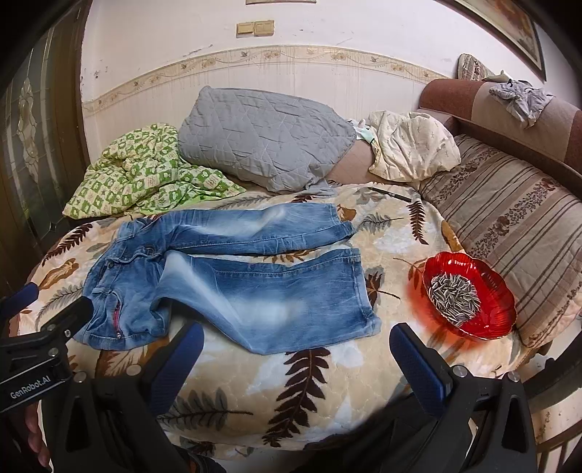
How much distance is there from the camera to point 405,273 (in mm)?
390

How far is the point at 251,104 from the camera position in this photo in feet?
2.082

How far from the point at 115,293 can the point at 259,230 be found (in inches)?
12.28

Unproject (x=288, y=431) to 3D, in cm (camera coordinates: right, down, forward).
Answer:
(-0.7, 20.6, 20.4)

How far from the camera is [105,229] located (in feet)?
1.598

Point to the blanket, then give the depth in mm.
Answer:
(291, 382), 241 mm

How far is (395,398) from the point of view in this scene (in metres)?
0.218

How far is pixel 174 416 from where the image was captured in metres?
0.198

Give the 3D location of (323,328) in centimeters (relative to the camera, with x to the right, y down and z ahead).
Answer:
(3.9, 9.7, 28.9)

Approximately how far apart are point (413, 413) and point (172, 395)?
10.15 inches

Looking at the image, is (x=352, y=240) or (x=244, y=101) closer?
(x=352, y=240)

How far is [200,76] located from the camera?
72.5 centimetres

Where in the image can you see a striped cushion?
(509,226)

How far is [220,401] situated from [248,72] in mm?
1140

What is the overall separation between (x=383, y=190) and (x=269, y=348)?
2.092 ft

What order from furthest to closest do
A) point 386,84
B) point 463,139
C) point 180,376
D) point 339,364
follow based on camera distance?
1. point 386,84
2. point 463,139
3. point 339,364
4. point 180,376

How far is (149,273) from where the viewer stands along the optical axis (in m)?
0.343

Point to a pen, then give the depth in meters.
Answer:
[391, 194], 0.671 meters

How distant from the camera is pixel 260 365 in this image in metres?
0.255

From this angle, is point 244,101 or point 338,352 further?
point 244,101
